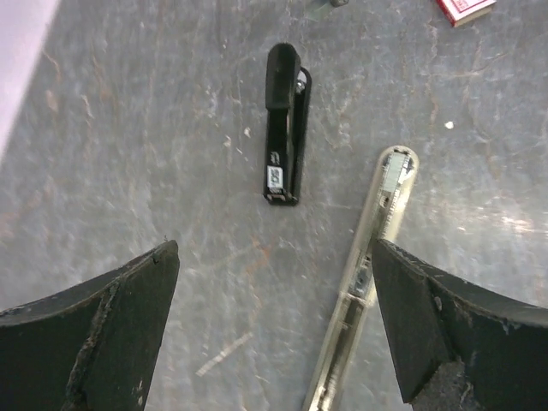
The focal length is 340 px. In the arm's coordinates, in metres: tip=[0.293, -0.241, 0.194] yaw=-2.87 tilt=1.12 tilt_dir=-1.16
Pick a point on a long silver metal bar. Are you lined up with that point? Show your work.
Long silver metal bar: pixel (381, 217)
Going straight down, the gripper lands at: (330, 268)
Offset right in the picture ≈ 0.049 m
Offset up in the picture ≈ 0.041 m
Picture right, in the arm's axes = (cos(yaw), sin(yaw)) = (cos(-2.87), sin(-2.87)) = (-0.963, -0.268)
Picture up, in the arm's axes = (-sin(yaw), cos(yaw)) = (0.268, -0.963)
Move = offset right × picture right + offset up × picture up = 0.049 × (-0.963, -0.268) + 0.041 × (0.268, -0.963) = (-0.036, -0.053) m
New position = tip + move = (0.293, -0.241) + (-0.036, -0.053) = (0.257, -0.294) m
Length of the move = √((-0.036)² + (-0.053)²) = 0.064 m
Lined up (within 0.02 m)? 0.064 ≥ 0.02, so no
